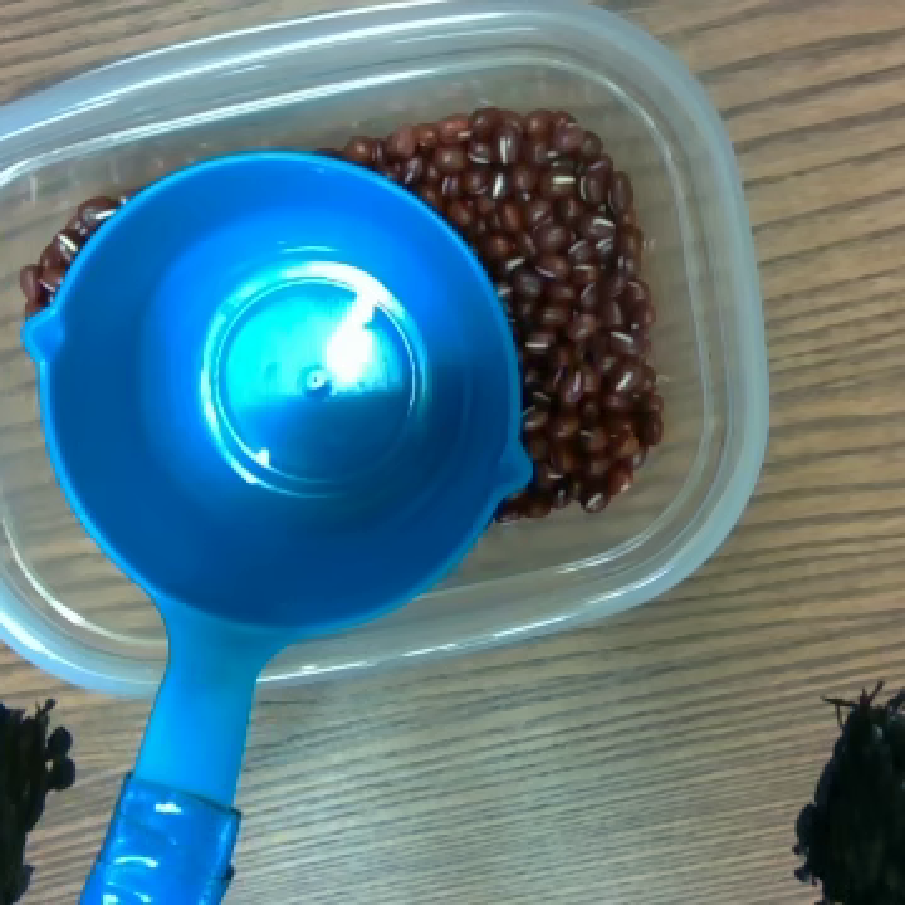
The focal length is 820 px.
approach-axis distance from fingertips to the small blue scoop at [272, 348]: 0.102 m.
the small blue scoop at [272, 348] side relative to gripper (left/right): Left.
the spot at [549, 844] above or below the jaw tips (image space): Below.
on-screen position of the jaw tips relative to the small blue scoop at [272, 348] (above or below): Below.
